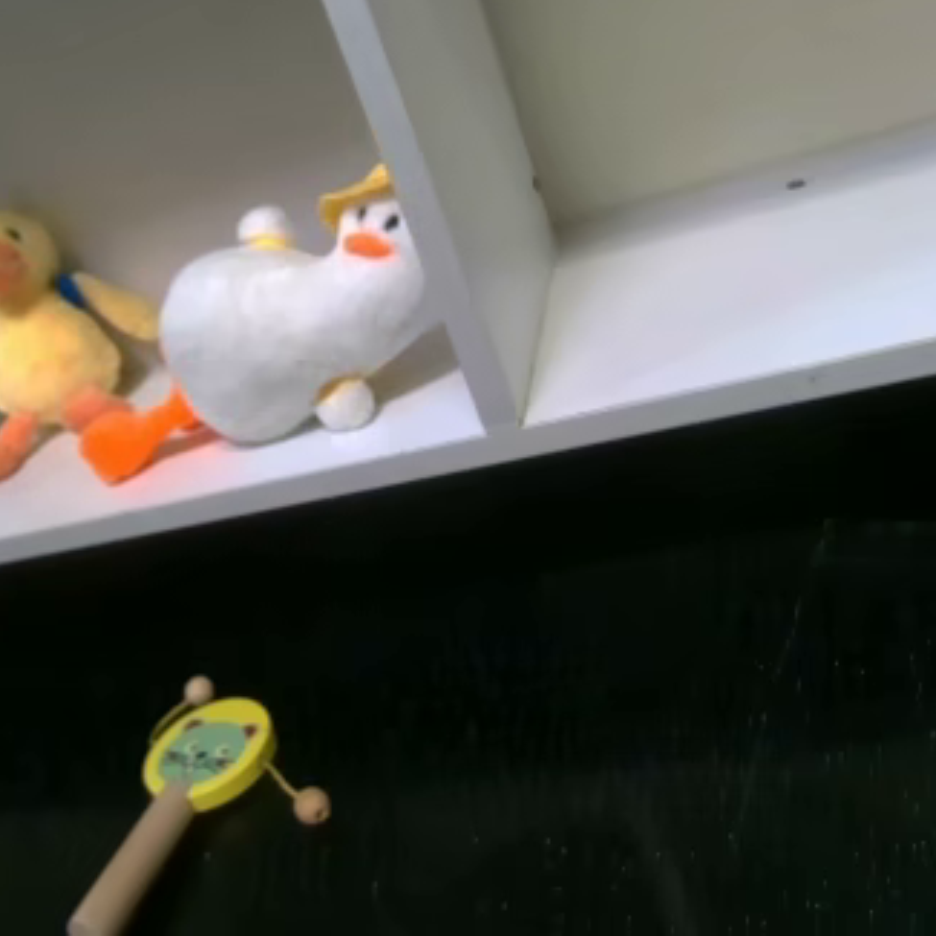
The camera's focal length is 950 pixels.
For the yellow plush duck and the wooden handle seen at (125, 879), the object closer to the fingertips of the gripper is the wooden handle.
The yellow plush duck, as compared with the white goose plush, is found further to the left in the image.
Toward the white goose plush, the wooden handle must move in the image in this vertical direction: up.
